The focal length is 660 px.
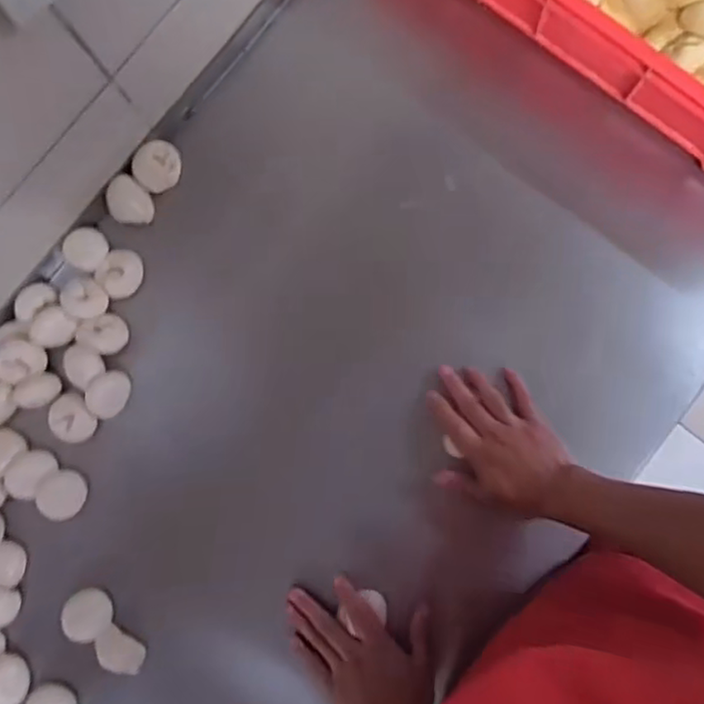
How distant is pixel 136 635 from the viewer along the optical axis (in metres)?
0.686

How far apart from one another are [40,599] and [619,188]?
732 mm

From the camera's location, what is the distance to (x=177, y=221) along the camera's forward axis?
0.715 m

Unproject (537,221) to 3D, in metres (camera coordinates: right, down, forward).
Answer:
(0.188, -0.132, 0.653)

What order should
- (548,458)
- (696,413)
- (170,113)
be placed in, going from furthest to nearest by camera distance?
1. (696,413)
2. (170,113)
3. (548,458)

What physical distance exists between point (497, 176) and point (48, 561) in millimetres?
606

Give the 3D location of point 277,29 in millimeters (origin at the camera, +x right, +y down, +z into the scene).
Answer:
(-82, -357, 725)

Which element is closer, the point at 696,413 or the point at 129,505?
the point at 129,505

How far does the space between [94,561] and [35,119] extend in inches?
16.94

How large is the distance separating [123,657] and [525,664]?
0.504 metres

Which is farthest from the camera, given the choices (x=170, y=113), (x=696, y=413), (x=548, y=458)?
(x=696, y=413)

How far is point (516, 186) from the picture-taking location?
660 mm

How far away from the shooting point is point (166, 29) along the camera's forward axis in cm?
60.6

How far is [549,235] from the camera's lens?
0.652 metres

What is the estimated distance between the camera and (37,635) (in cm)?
69.3

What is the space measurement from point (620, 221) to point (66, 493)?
0.638 metres

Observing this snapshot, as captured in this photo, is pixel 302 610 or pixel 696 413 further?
pixel 696 413

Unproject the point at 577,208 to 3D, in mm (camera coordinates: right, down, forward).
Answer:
(235, -149, 670)

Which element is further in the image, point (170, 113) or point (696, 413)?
point (696, 413)

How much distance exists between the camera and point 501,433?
0.650 metres

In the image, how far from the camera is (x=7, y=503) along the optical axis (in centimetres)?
70.3

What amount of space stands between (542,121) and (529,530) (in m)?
0.423

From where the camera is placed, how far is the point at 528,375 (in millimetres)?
667
